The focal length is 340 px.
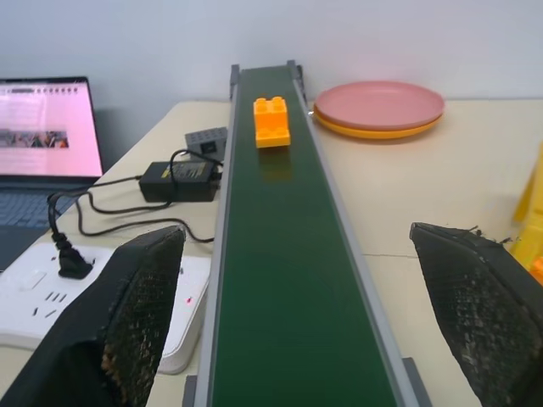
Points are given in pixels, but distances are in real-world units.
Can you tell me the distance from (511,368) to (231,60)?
26.60 inches

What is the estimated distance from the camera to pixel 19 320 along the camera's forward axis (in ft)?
0.866

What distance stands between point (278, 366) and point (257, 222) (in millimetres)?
115

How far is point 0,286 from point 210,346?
0.790 feet

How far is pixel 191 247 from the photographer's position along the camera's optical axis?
347 mm

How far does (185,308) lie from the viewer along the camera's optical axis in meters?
0.253

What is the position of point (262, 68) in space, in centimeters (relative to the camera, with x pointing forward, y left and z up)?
(63.6, 1.7, 26.1)

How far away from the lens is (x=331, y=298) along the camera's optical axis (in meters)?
0.193

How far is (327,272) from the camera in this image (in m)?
0.209

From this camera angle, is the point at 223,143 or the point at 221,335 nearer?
the point at 221,335

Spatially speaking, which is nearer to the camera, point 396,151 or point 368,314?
point 368,314

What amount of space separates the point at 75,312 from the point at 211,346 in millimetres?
126

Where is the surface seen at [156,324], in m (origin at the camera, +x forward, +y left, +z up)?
(0.077, 0.026, -0.028)

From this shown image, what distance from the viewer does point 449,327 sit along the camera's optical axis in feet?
0.268

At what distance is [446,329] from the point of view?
0.083 meters

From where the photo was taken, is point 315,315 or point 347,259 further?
point 347,259

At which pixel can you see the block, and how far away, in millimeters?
(271,122), 352 millimeters

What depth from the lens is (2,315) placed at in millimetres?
270
